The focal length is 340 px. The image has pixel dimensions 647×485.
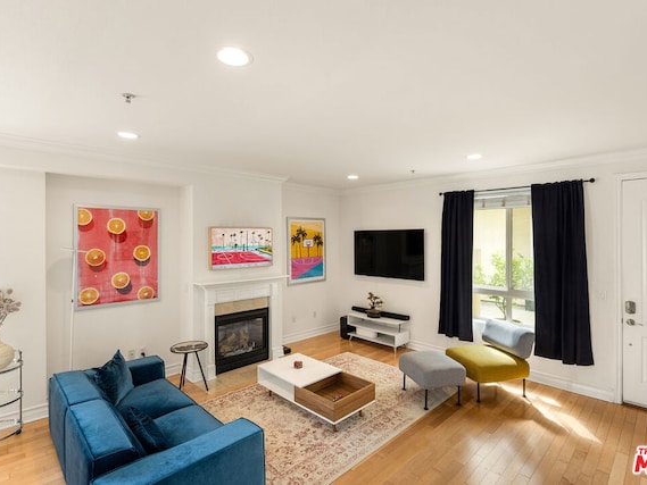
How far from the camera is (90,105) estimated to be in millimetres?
2276

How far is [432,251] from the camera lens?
5.13m

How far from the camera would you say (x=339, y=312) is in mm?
6531

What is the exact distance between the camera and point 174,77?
1.88 metres

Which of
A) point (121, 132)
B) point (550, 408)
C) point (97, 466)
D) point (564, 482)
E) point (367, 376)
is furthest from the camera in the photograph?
point (367, 376)

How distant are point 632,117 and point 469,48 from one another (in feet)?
6.02

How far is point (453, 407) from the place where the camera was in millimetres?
3535

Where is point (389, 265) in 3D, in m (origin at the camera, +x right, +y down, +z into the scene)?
(1.08, 0.37, 5.62)

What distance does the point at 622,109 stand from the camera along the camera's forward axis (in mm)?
2355

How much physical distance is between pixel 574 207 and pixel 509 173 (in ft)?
2.73

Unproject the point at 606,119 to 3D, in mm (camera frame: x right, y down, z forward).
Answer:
(2104, -913, 2558)

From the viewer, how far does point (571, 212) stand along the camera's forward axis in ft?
12.4

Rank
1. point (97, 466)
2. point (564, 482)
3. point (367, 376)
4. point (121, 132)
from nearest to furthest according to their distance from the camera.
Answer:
point (97, 466) < point (564, 482) < point (121, 132) < point (367, 376)

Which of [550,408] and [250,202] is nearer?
[550,408]

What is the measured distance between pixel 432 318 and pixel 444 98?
12.2 ft

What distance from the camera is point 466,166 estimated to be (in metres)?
4.20

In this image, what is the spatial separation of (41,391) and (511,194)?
5.60 meters

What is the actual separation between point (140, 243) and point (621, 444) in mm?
5116

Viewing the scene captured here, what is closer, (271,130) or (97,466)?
(97,466)

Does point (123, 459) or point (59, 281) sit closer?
point (123, 459)

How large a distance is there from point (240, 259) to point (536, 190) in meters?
3.73

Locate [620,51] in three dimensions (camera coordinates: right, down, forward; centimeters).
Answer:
(139, -89, 161)

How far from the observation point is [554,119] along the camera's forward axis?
2.55 metres
